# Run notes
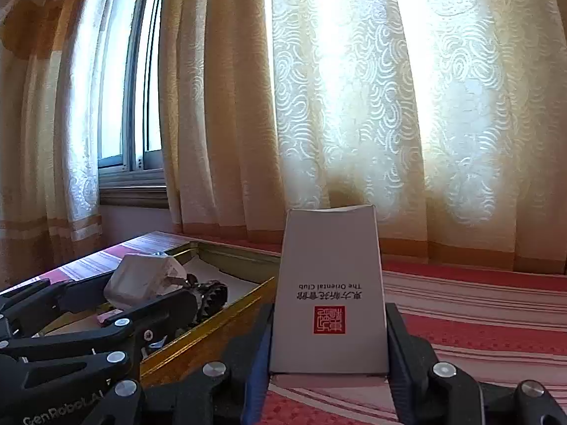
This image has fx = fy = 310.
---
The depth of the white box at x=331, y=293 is 109 millimetres.
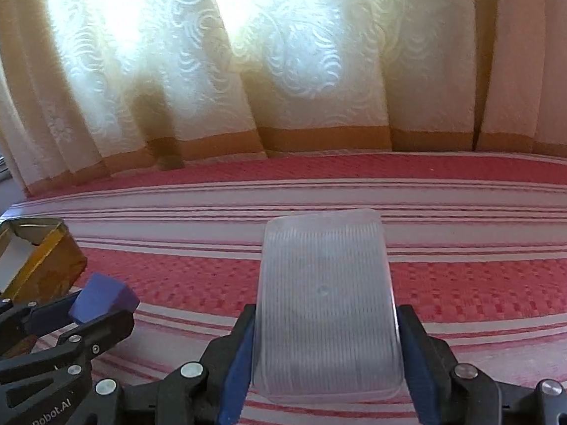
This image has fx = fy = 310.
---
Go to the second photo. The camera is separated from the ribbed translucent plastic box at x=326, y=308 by 107 millimetres.
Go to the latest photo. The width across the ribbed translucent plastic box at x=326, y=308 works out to 51 millimetres.
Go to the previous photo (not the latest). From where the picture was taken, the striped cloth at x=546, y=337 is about 258 millimetres away.
